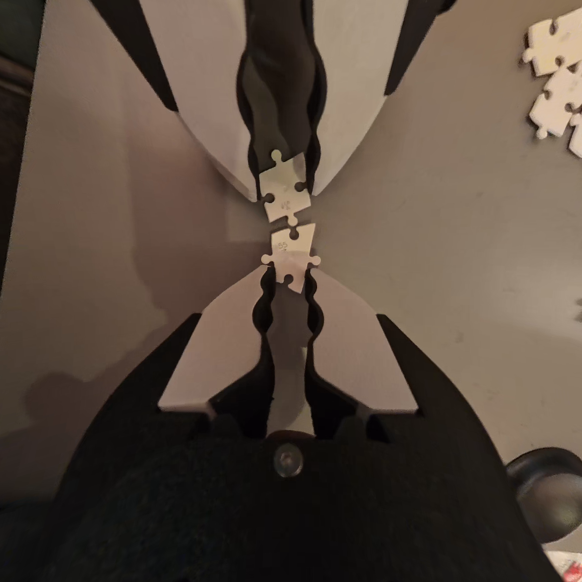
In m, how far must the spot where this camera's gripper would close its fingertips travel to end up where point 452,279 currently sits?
0.11

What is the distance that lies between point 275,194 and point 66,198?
0.361 ft

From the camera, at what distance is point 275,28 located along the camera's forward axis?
12.2 centimetres

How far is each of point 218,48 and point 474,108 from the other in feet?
0.48

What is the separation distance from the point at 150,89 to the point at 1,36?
0.16 meters

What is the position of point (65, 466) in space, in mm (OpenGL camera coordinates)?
(-148, -115, -160)

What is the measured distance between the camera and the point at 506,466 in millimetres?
196

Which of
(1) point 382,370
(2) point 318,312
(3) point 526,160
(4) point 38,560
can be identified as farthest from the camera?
(3) point 526,160

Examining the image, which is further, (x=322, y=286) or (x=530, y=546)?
(x=322, y=286)

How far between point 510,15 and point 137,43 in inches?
7.39

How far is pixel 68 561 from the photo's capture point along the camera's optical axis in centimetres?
3.7

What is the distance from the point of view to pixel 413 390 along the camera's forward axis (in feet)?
0.22

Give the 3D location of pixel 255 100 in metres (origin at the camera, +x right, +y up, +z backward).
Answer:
(-0.019, 0.100, -0.127)

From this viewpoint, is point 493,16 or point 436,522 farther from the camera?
point 493,16

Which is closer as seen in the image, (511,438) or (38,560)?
(38,560)

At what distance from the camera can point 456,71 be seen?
0.13 m

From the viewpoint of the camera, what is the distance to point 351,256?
0.491 feet

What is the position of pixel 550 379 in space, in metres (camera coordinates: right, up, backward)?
(0.195, -0.066, -0.183)

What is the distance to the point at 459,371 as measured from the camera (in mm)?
174

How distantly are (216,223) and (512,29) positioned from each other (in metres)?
0.19

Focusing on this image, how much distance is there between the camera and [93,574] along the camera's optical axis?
3.6cm

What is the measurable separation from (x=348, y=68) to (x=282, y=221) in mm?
75

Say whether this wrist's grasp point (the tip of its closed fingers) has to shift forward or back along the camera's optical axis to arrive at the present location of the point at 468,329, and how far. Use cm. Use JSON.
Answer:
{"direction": "forward", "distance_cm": 2.5}

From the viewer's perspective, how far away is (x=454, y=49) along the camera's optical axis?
0.13 meters

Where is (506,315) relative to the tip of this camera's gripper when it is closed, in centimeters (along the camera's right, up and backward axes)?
(14.9, -2.7, -2.5)

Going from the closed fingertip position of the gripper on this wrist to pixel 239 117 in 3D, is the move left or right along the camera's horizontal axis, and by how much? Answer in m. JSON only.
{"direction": "left", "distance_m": 0.018}

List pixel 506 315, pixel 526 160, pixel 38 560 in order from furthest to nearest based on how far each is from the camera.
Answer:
pixel 506 315
pixel 526 160
pixel 38 560
